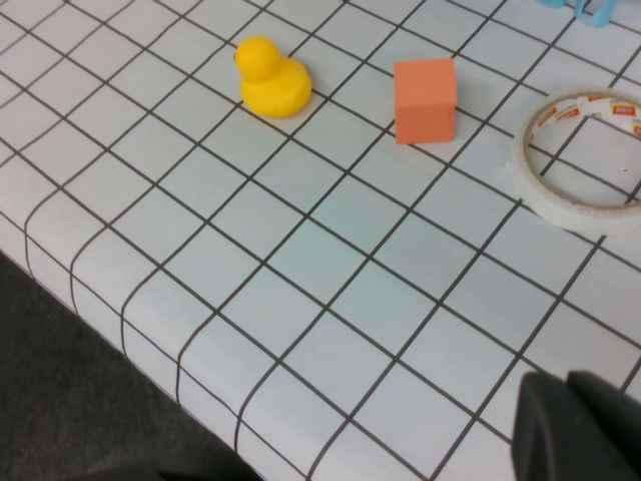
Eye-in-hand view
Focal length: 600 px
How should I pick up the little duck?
Gently, by the sides of its body.

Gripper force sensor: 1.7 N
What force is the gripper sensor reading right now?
The gripper force sensor reads 1.7 N.

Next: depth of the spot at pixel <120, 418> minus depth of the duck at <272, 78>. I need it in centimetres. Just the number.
76.5

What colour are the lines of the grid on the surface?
The grid lines are dark, close to black.

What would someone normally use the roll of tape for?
Sticking or sealing things together.

